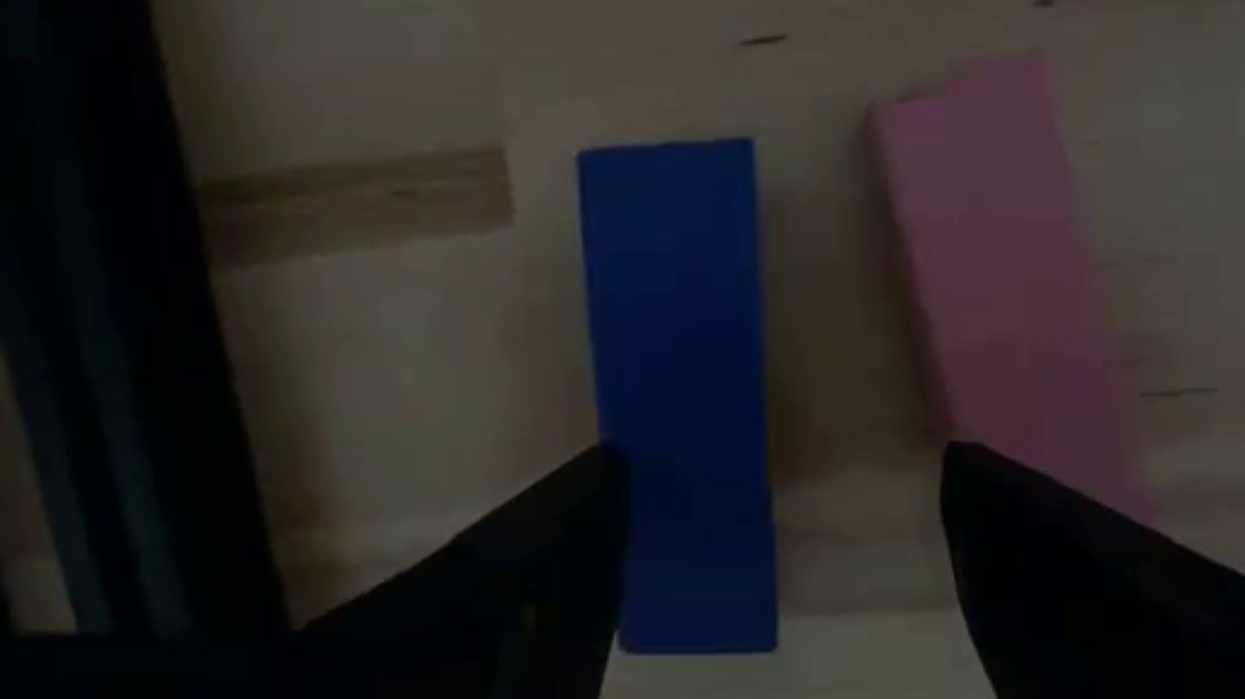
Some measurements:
- Seen from the camera, does reaching the pink block @ (1003,280) from its right put the hand between the blue block @ (673,450) and the pink block @ (1003,280)?
- No
- If someone blew on the pink block @ (1003,280) from the side facing the middle of the photo, which way would it drift in the image, right or left?
- Right
